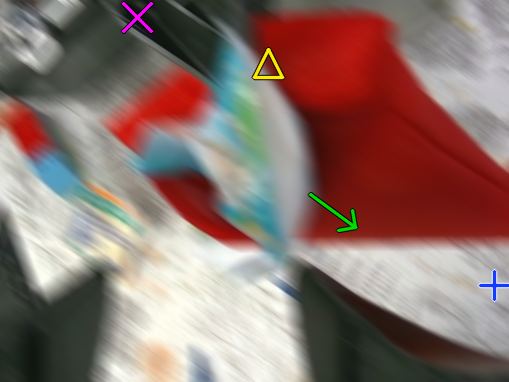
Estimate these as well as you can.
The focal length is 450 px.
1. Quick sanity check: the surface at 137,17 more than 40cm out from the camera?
no
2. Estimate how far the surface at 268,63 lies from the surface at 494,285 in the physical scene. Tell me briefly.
Around 37cm, point to point.
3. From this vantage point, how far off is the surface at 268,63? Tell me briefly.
Roughly 17cm.
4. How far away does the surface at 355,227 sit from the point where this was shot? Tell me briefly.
It's 19cm away.
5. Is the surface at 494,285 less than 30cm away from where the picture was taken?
no
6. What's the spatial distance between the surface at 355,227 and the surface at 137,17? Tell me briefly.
approx 13cm
